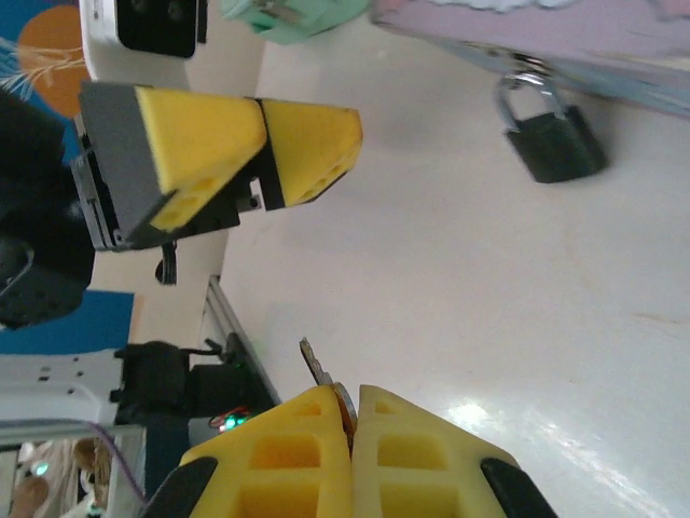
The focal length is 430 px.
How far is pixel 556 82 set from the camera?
19.0cm

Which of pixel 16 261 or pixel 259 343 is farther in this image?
pixel 259 343

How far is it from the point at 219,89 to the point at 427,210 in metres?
0.561

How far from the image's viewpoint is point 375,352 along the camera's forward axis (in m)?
0.299

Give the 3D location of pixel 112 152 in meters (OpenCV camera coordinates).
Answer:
(-0.082, -0.038, 0.149)

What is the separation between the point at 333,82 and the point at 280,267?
20.5 cm

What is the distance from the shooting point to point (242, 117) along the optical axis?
14.1 cm

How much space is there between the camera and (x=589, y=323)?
0.556 ft

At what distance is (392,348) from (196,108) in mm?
198

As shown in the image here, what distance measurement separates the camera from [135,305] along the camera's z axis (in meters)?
0.747

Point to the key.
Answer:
(320, 369)

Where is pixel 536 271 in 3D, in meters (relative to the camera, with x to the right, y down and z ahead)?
(0.089, 0.006, 0.194)

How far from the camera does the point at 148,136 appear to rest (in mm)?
136

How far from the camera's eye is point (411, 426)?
2.89 inches

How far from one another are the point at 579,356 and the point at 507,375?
0.038 m

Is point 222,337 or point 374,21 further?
point 222,337

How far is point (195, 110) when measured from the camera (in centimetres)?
13.8

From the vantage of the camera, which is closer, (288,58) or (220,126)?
(220,126)
